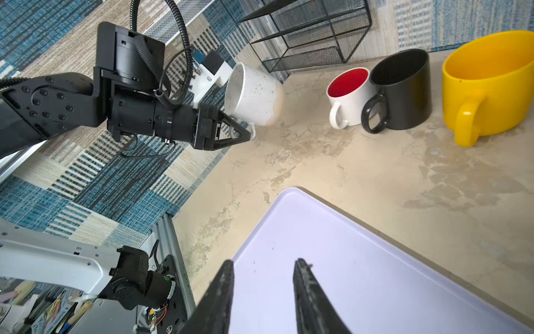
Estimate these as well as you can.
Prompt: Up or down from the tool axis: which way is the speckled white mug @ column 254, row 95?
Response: up

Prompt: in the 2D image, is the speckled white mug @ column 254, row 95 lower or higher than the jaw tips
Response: higher

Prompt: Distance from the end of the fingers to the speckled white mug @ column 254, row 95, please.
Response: approximately 26.6 cm

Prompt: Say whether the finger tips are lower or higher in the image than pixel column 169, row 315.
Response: higher

